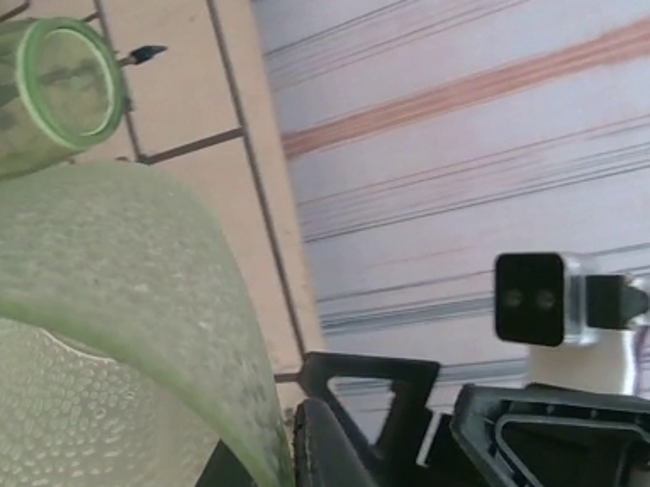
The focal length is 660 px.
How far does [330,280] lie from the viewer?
81.1 cm

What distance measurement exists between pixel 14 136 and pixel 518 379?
592mm

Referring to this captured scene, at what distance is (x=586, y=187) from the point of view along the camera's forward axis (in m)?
0.678

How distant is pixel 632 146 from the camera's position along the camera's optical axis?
65.7cm

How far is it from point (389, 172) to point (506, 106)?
14.6 centimetres

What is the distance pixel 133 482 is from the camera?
12.9cm

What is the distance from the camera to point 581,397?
225 millimetres

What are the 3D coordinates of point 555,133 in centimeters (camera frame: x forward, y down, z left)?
(68.4, -11.2, -23.3)

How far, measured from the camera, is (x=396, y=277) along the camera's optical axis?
775 mm

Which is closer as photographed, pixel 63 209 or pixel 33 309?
pixel 33 309

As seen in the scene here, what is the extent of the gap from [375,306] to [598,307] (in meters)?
0.504

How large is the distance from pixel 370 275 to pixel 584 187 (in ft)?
0.823

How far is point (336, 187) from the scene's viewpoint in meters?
0.794

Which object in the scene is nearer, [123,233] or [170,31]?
[123,233]

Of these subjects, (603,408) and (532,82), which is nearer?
(603,408)

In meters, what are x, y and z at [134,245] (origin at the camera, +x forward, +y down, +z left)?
(0.094, 0.000, 0.027)

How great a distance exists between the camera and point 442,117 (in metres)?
0.731

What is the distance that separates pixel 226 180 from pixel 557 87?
34.6 centimetres

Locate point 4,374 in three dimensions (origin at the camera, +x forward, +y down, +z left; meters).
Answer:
(0.127, 0.026, 0.063)

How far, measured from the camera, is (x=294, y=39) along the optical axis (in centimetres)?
79.5

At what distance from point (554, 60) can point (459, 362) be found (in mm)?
336

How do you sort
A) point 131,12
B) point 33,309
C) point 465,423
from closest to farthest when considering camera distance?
point 33,309 < point 465,423 < point 131,12

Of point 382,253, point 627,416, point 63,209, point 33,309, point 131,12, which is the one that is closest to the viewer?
point 33,309
